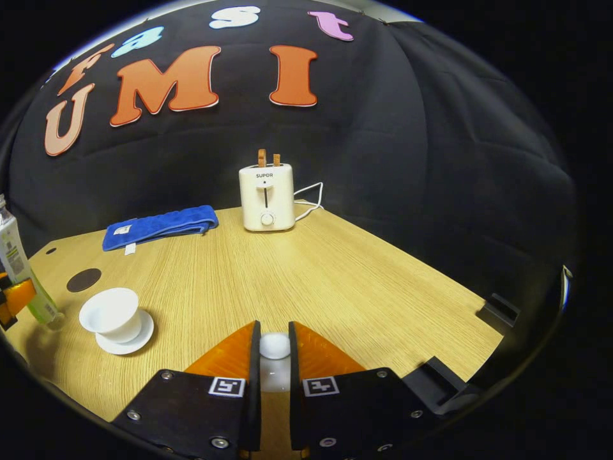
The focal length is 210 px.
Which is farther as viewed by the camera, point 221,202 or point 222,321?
point 221,202

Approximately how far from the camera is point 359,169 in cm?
75.0

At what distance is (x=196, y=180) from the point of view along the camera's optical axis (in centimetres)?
57.4

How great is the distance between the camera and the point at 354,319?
0.215 m

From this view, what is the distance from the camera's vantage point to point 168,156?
1.607ft

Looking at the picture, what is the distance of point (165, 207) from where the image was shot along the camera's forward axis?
55.8 cm

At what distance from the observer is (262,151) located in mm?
520

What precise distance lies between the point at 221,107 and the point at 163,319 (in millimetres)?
659

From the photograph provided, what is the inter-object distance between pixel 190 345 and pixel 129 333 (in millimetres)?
68

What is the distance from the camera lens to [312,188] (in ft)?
2.569

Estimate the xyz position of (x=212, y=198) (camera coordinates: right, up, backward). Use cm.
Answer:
(-31.2, 12.5, -62.9)

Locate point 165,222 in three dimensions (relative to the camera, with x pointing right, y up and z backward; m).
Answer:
(-0.387, 0.029, -0.465)

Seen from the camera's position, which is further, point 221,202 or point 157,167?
point 221,202

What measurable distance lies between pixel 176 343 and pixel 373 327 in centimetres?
21.9

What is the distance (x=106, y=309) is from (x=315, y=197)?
0.766 m

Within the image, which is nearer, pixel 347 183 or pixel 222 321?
pixel 222 321

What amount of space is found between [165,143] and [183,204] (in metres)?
0.248

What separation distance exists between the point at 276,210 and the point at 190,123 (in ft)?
1.407

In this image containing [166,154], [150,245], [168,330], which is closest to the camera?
[168,330]

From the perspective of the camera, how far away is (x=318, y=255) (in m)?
0.376

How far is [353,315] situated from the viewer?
0.221m

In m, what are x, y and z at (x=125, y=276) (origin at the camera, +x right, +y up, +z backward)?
(-0.323, -0.097, -0.250)

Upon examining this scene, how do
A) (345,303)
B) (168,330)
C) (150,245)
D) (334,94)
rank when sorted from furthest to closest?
(334,94) > (150,245) > (345,303) > (168,330)
